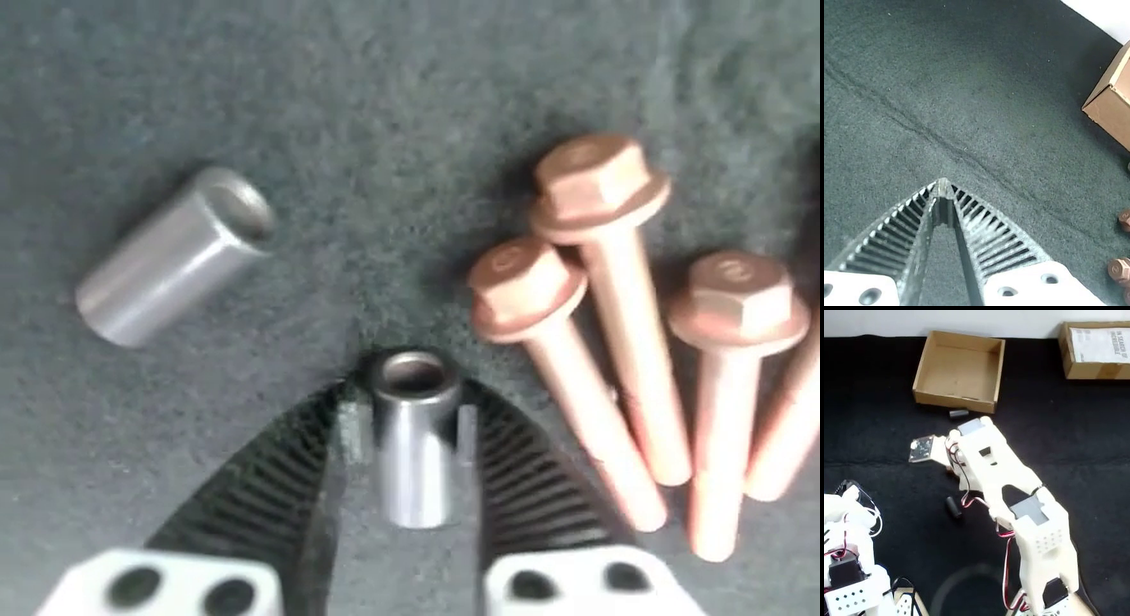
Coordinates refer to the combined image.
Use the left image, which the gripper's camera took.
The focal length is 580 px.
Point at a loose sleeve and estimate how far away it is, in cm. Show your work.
Position in the image: (174, 257)
Edge pixels: (97, 334), (257, 191)
Apparent size = sqrt((257 - 97)^2 + (334 - 191)^2) = 215 px
Physical size: about 4.8 cm
Distance = focal length * physical size / apparent size = 580 * 4.8 / 215 = 12.9 cm
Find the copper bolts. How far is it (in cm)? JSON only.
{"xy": [601, 186], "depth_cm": 10.6}
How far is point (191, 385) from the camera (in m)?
0.142
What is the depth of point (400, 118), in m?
0.113
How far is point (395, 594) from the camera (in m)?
0.178
